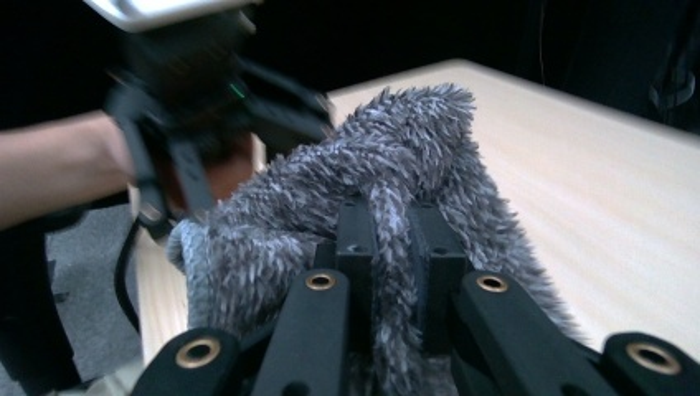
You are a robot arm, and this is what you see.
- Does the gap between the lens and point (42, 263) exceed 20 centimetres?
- Yep
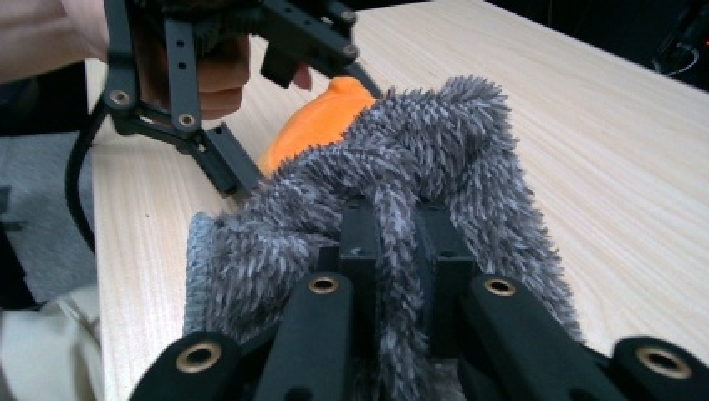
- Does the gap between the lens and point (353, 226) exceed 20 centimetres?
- Nope
